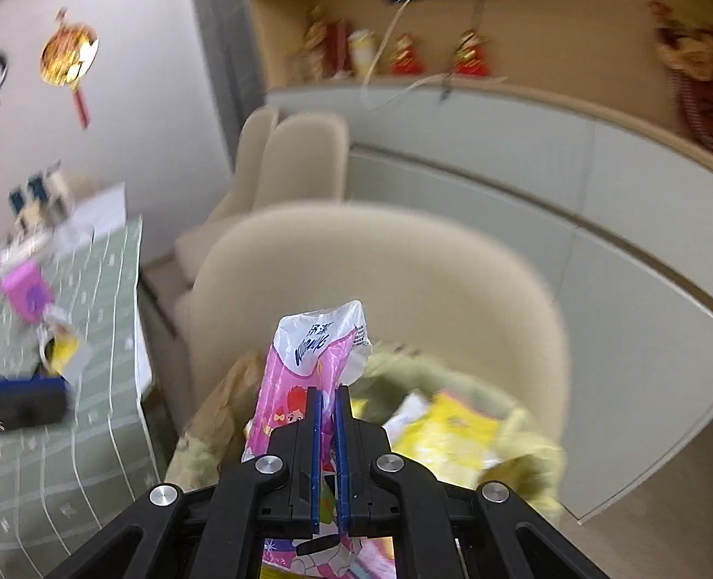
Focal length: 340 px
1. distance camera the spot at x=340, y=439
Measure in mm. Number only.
92
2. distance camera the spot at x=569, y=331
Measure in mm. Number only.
591
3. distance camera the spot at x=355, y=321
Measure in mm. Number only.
142
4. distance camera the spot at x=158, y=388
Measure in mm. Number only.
298
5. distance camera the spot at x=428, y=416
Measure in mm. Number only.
198
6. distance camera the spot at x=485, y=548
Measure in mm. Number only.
53
